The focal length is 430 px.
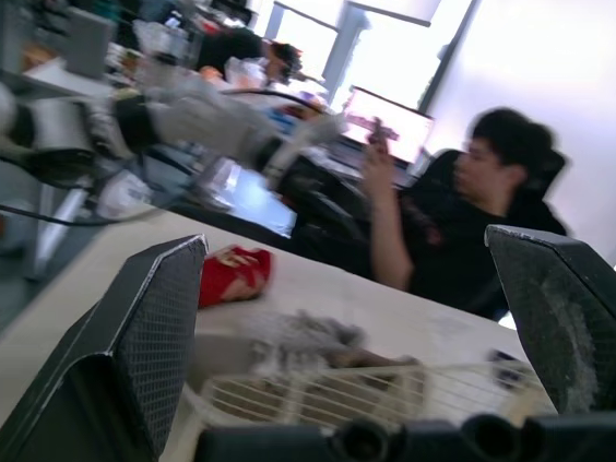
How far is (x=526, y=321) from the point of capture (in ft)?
0.276

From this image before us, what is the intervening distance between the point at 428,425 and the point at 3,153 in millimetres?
482

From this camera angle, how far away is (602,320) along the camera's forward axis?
62 mm

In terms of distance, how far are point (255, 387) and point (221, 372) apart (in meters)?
0.035

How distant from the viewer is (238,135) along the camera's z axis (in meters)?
0.460

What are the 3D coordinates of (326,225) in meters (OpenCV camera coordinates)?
(0.018, -0.006, 0.444)

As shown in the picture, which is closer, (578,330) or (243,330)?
(578,330)

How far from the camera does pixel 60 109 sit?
42.7 cm

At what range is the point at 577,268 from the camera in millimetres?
69

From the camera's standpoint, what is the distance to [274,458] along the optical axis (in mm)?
46

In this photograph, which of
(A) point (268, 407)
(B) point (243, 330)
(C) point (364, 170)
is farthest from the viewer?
(C) point (364, 170)

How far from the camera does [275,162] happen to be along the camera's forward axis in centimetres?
45.0

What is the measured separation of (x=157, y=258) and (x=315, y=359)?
410mm

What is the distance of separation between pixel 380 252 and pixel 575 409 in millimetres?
902

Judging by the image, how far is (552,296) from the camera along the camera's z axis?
0.074 meters

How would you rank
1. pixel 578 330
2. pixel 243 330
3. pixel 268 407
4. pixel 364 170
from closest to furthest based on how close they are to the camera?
pixel 578 330 < pixel 268 407 < pixel 243 330 < pixel 364 170

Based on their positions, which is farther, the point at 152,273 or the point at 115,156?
the point at 115,156

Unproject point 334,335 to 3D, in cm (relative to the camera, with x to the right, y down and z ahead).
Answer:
(3.2, 12.6, 52.0)

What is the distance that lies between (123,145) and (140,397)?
43.3 cm

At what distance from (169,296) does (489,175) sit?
41.92 inches

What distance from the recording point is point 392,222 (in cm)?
98.3

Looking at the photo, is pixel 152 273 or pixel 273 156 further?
pixel 273 156

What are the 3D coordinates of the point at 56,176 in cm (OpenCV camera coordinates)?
(-25.5, -5.6, 43.5)
